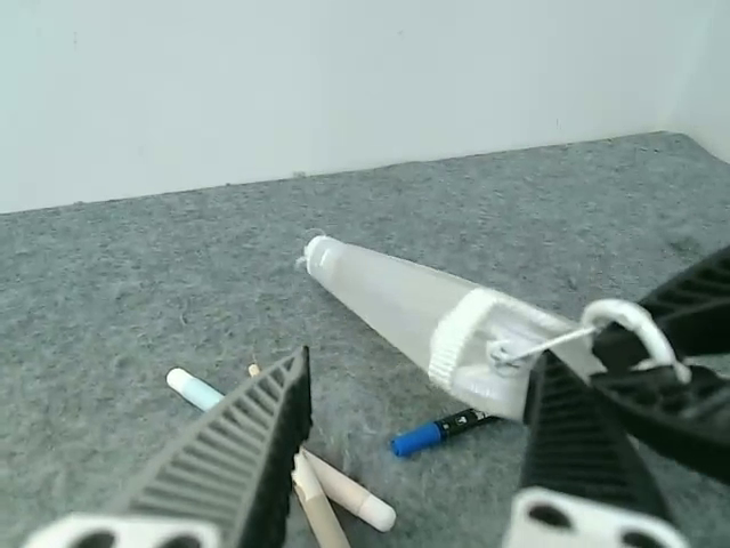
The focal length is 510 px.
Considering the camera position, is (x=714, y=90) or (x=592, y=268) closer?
(x=592, y=268)

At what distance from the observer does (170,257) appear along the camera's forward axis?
0.329 meters

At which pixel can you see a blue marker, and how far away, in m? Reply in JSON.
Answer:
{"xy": [439, 432], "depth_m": 0.240}

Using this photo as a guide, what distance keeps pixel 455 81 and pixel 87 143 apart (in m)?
0.305

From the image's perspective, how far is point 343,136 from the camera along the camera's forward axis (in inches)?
17.71

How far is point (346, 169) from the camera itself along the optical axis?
46.1cm

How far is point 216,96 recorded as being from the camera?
39.8cm

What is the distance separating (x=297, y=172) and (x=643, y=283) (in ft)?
0.926

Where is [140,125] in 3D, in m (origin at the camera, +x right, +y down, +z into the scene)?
(-0.167, -0.113, 0.388)

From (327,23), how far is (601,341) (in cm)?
36.5

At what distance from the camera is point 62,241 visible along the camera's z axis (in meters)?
0.333

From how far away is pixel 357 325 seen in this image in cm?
29.4

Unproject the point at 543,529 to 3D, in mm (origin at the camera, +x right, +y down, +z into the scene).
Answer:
(25, 34, 71)

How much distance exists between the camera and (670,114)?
1.837 feet

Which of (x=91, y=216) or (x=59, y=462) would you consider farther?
(x=91, y=216)

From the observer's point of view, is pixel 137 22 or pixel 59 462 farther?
pixel 137 22

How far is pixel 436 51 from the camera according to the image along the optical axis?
0.440 metres

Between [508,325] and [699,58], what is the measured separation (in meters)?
0.525
